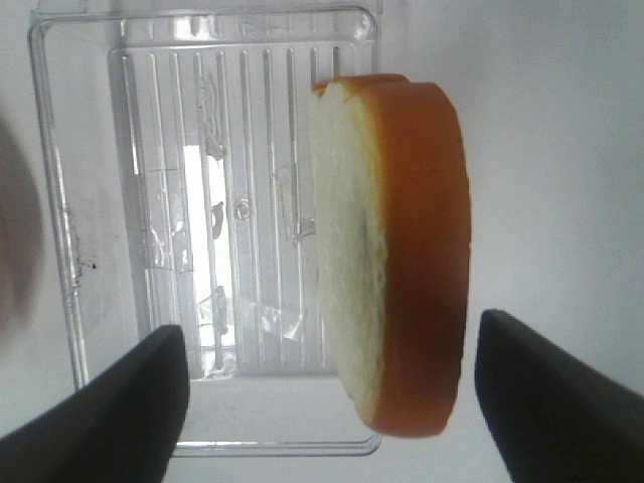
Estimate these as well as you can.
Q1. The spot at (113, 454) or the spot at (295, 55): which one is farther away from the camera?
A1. The spot at (295, 55) is further away.

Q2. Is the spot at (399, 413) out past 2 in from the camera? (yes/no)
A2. yes

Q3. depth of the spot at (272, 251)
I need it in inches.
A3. Looks like 10.4 in.

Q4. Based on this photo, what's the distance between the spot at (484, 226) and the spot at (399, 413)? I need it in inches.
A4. About 6.1 in.

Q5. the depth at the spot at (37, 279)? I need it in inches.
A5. The spot at (37, 279) sits about 10.7 in away.

